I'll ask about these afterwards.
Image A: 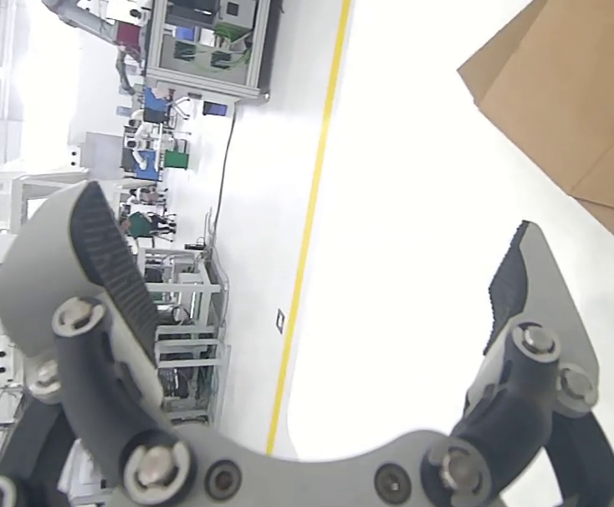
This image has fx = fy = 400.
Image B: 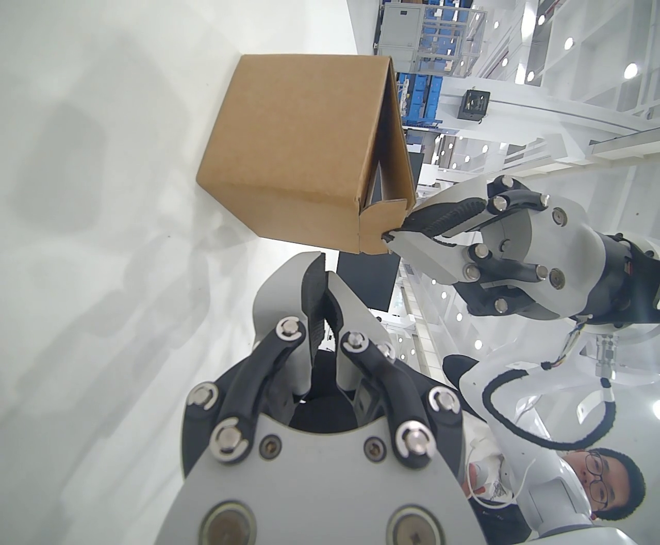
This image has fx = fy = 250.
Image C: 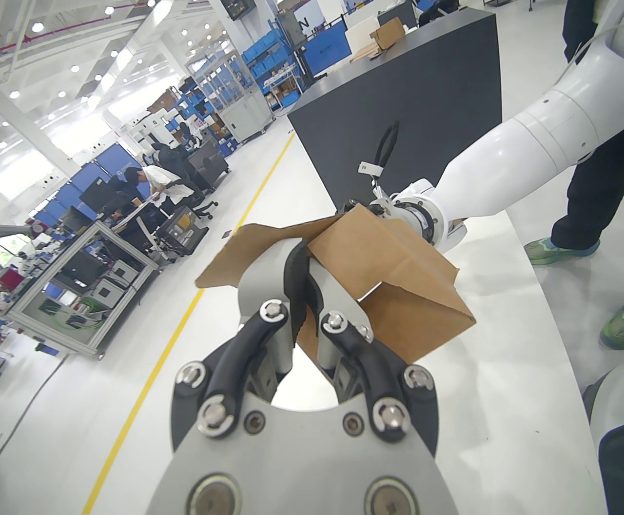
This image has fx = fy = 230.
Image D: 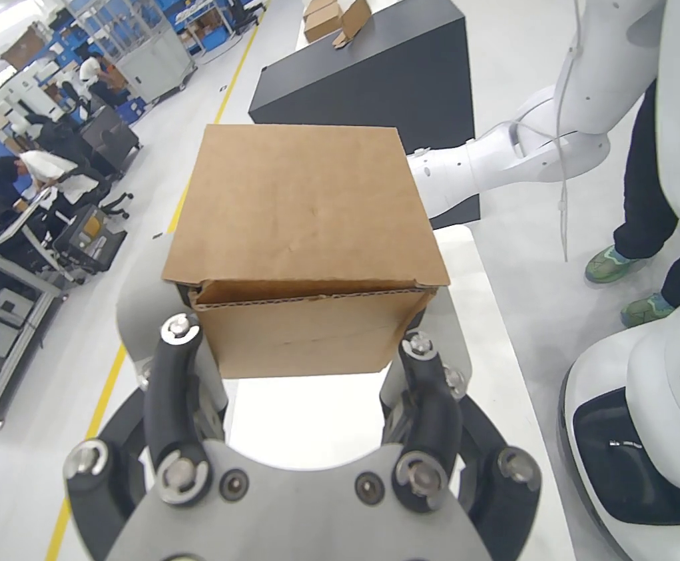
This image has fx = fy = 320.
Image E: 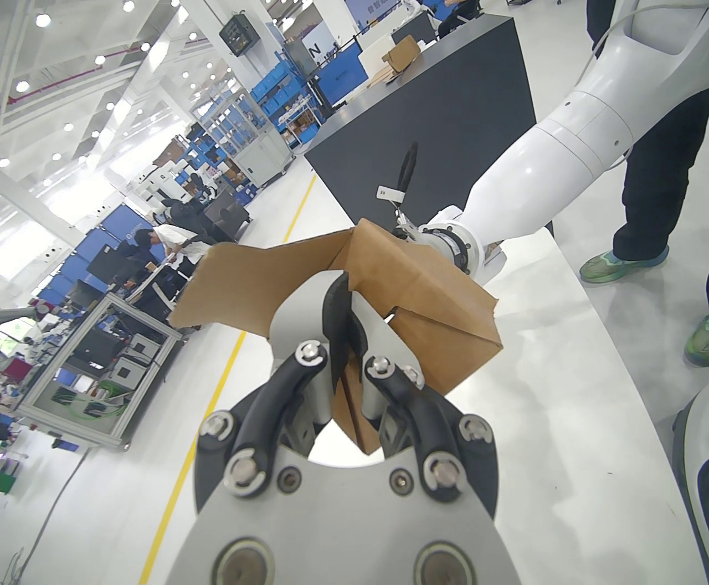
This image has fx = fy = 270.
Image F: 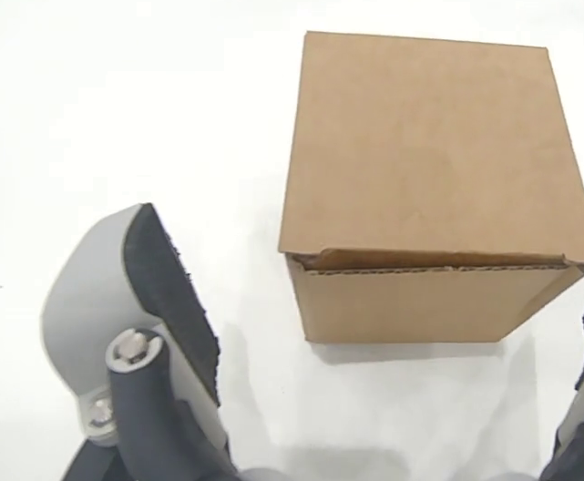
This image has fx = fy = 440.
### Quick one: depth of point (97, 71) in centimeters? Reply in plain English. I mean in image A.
About 602 cm from the camera.

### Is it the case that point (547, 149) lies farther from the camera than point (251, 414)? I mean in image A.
no

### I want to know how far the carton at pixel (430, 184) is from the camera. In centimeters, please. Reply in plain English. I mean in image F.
It's about 11 cm away.

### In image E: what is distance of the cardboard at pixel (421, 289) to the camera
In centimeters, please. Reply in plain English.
The depth is 12 cm.

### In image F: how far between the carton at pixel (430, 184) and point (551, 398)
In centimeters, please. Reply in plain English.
Around 11 cm.

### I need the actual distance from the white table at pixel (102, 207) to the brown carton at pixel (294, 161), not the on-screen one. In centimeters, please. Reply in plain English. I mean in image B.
approx 8 cm

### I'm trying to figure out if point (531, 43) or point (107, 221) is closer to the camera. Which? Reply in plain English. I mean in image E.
Should be point (531, 43).

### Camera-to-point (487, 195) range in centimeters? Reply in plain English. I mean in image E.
28 cm from the camera.

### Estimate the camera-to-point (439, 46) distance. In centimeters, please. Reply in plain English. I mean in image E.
Estimated at 86 cm.

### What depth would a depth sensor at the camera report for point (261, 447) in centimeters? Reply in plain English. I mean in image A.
Around 282 cm.

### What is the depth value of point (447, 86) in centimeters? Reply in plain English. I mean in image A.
Point (447, 86) sits about 32 cm away.

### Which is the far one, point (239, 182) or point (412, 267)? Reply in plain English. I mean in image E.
Point (239, 182) is more distant.

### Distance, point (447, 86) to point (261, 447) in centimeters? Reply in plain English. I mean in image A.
Close to 291 cm.

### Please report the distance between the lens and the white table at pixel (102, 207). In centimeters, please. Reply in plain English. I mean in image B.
The depth is 8 cm.

